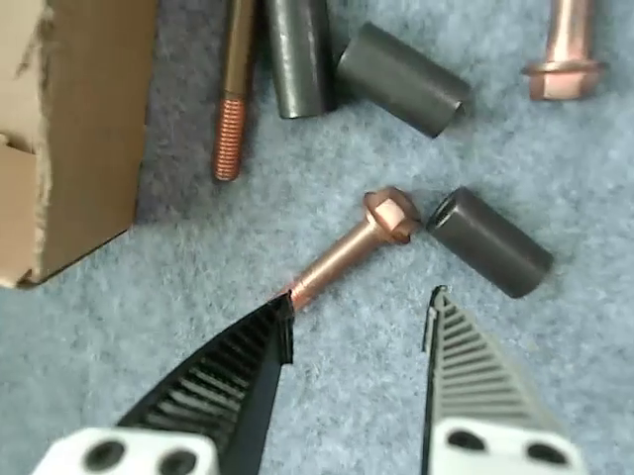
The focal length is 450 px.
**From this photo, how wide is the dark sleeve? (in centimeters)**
1.7 cm

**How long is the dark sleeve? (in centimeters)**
3.7 cm

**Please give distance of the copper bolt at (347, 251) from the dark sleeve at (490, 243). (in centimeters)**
4.4 cm

